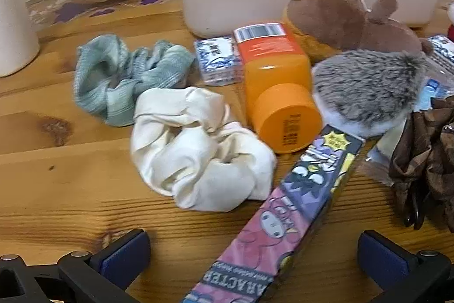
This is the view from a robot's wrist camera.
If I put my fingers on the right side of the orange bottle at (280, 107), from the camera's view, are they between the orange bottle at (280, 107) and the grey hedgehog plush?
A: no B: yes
B
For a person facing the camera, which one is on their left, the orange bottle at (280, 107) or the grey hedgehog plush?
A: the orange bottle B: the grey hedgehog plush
B
